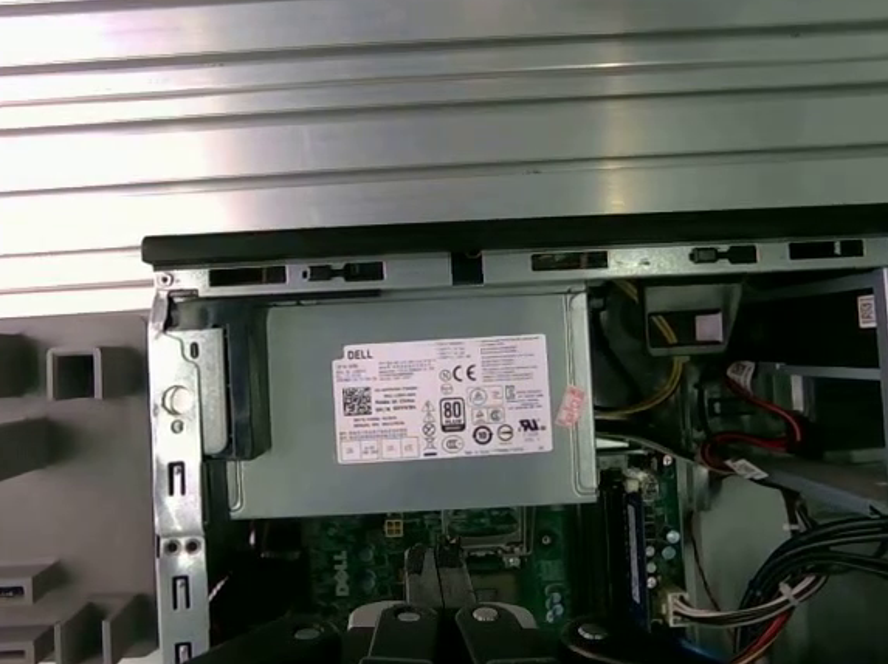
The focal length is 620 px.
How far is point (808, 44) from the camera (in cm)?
38.7
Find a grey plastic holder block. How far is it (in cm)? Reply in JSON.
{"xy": [98, 373], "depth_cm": 33.3}
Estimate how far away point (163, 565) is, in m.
0.204
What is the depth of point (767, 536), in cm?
36.9
